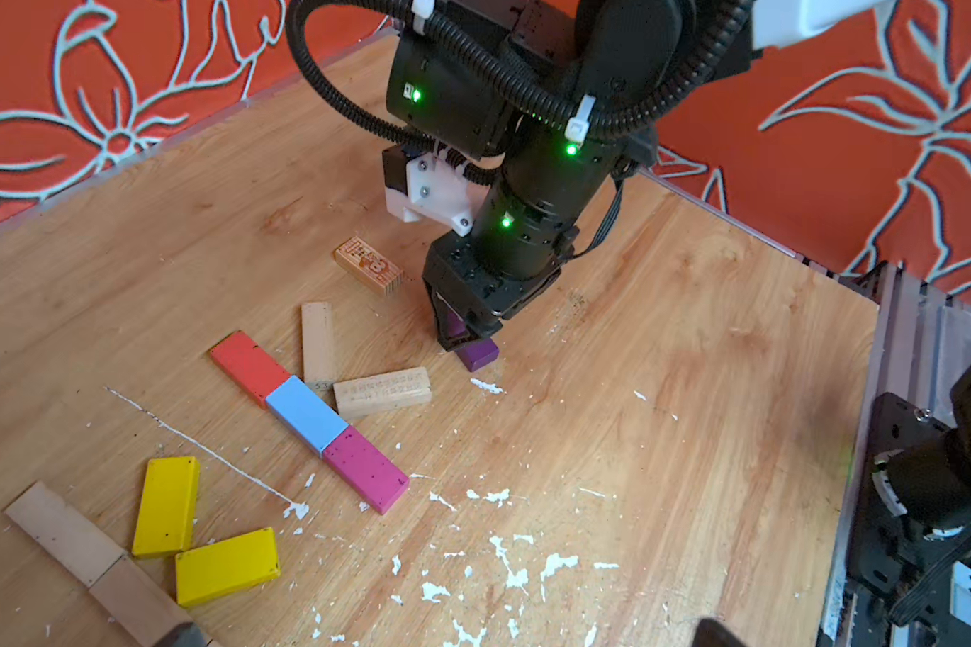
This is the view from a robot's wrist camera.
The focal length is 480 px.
To get the pink block located at (351, 455) to the yellow block located at (234, 564), which way does it have to go in the frame: down or up?
down
How should the gripper move laterally to back off from the yellow block located at (234, 564): to the right or to the left?
right
What's the horizontal direction, as seen in this image, that the pink block located at (351, 455) should be moved to line up with the gripper?
right
